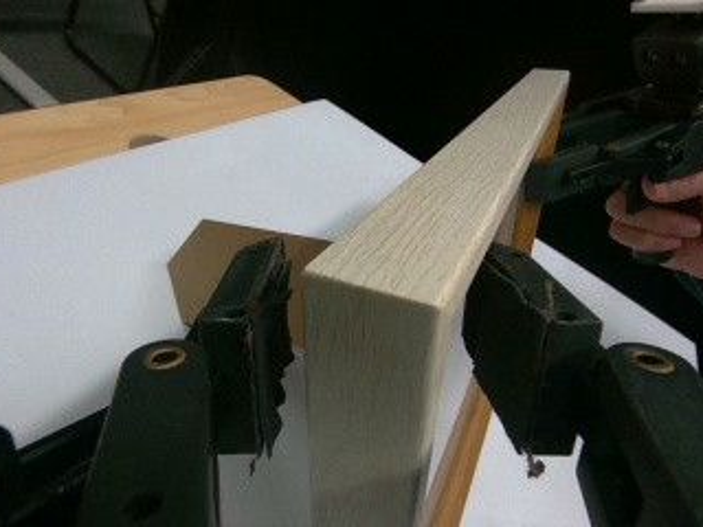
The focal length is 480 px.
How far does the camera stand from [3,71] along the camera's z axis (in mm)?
1341

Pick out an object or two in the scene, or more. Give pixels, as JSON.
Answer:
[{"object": "brown back stand", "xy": [220, 249]}]

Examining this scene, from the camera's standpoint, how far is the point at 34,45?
153.5 cm

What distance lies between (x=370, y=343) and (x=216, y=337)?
2.4 centimetres

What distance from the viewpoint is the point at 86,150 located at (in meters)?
0.37

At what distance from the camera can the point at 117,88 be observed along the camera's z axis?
1.53 meters

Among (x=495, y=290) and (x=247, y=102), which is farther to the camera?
(x=247, y=102)

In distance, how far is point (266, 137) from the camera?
467 millimetres

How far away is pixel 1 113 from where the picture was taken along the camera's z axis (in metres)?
1.24

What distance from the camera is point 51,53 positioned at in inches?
60.48

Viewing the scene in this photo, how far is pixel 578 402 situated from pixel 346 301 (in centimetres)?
4.2

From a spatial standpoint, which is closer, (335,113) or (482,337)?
(482,337)

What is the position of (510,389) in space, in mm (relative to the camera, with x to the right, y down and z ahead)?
(28, 22, 84)

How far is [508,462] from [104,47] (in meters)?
1.92

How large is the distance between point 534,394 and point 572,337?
11mm

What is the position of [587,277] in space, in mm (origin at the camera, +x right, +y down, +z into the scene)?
(256, 16, 527)

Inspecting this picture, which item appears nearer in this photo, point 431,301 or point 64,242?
point 431,301

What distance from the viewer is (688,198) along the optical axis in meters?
0.31
